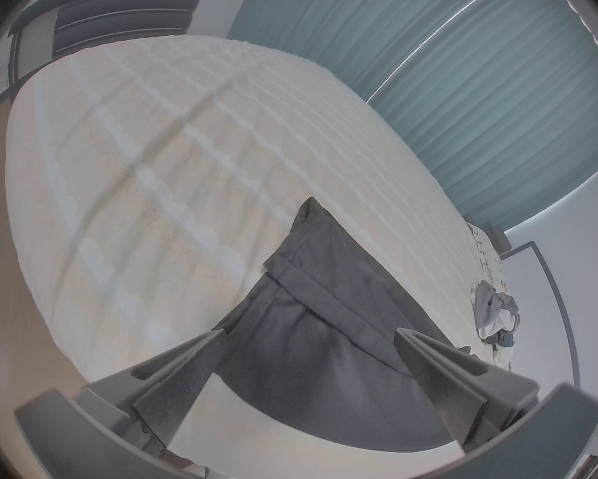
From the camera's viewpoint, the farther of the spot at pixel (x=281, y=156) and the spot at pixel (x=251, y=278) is the spot at pixel (x=281, y=156).
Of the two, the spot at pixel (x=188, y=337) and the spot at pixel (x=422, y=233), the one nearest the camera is the spot at pixel (x=188, y=337).
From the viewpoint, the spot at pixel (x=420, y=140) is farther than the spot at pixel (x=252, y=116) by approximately 930 millimetres.
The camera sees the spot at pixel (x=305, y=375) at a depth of 127 millimetres.
